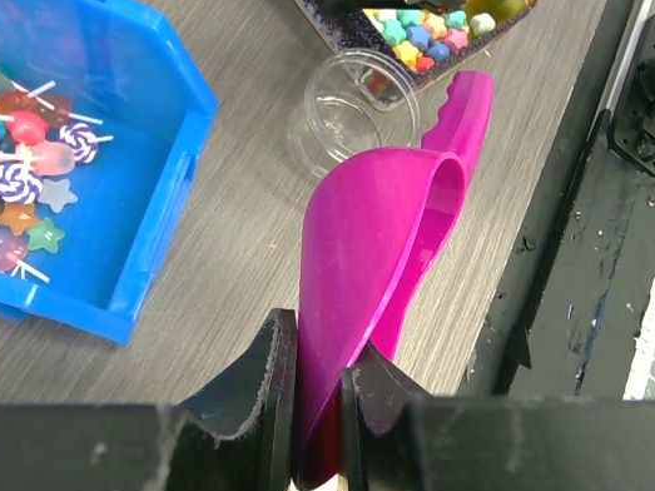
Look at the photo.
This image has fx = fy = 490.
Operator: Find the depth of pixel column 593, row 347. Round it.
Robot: 42 cm
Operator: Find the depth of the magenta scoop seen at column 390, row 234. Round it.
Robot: 12 cm
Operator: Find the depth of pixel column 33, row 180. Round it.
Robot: 29 cm
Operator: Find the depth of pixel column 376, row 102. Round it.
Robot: 39 cm
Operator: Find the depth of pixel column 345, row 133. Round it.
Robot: 39 cm
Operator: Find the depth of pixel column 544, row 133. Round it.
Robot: 46 cm
